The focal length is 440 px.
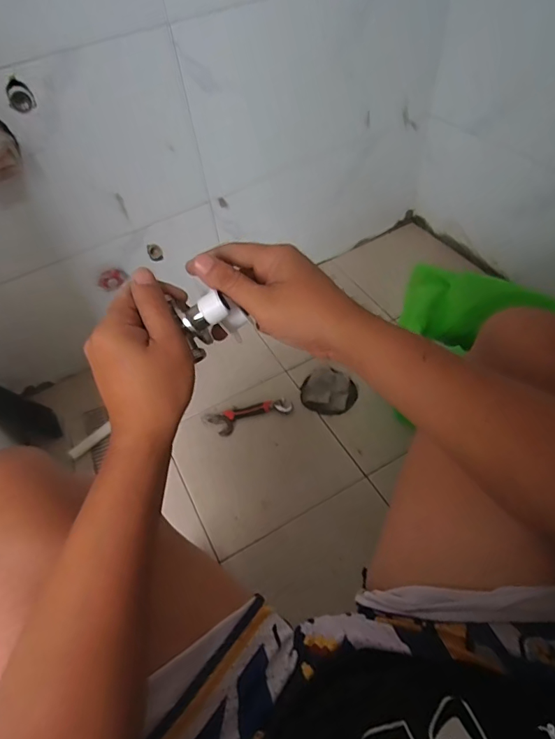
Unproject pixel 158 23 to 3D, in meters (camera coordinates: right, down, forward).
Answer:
(-0.180, -0.523, 0.657)

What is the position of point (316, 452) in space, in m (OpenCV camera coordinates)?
(0.076, 0.162, 0.851)

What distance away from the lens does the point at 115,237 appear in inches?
33.58

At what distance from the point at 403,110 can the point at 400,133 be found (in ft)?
0.16

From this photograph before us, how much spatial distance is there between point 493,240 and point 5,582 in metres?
1.15

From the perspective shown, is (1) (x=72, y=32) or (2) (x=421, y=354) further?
(1) (x=72, y=32)

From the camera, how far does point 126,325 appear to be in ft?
1.03

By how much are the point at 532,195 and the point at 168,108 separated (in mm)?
748

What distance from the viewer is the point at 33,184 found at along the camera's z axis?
72.8 centimetres

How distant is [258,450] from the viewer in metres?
0.86

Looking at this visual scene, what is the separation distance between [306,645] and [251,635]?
60 mm

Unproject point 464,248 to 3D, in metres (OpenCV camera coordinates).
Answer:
(0.497, -0.322, 1.156)

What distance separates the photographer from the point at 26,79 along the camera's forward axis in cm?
63.1

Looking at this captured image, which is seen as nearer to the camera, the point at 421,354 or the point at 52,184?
the point at 421,354

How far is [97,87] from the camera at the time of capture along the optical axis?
678mm

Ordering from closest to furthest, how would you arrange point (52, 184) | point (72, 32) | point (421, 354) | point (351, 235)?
1. point (421, 354)
2. point (72, 32)
3. point (52, 184)
4. point (351, 235)

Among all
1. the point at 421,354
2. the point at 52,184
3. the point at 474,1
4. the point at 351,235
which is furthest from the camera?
the point at 351,235

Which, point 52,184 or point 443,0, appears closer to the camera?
point 52,184

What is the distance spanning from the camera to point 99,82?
2.213 ft

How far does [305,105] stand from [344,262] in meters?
0.42

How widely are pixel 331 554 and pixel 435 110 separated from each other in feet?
3.36

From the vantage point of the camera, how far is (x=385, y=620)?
40.8 centimetres

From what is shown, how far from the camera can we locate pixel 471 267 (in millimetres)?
1156
